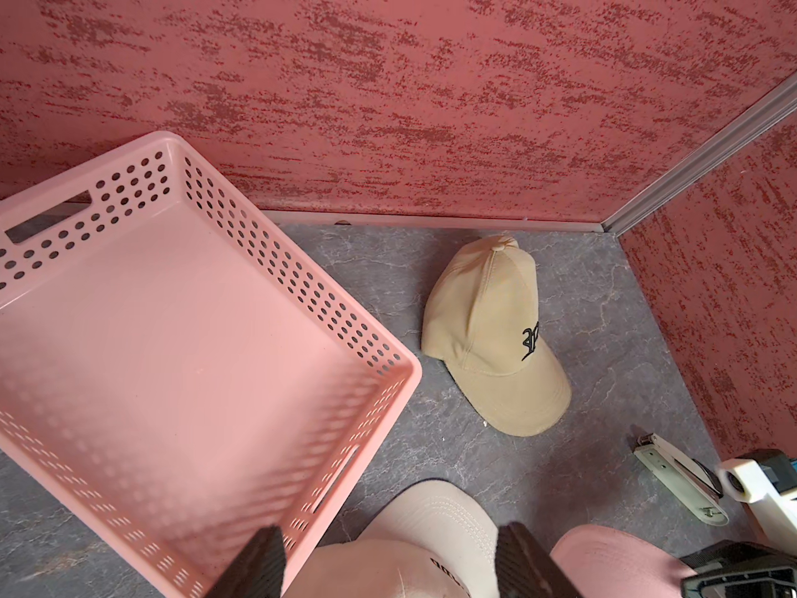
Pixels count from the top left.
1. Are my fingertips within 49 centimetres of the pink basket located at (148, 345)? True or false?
true
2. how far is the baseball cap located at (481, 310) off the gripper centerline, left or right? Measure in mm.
Should be 106 millimetres to the right.
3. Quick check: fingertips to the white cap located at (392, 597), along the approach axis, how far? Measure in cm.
Close to 10.1 centimetres.
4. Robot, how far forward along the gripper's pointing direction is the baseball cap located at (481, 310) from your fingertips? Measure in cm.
The baseball cap located at (481, 310) is 33.6 centimetres ahead.
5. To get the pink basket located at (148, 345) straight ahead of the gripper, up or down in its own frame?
In gripper coordinates, the vertical direction toward the pink basket located at (148, 345) is down.
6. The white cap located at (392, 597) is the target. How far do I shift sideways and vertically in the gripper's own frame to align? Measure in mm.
In the gripper's own frame, pointing the fingers straight at the white cap located at (392, 597) calls for a shift of 2 millimetres to the right and 202 millimetres down.
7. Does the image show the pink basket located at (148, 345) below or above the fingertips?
In the image, the pink basket located at (148, 345) is above the fingertips.
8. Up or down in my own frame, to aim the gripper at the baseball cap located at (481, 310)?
To aim directly at the baseball cap located at (481, 310), the end effector must shift, in its own frame, down.
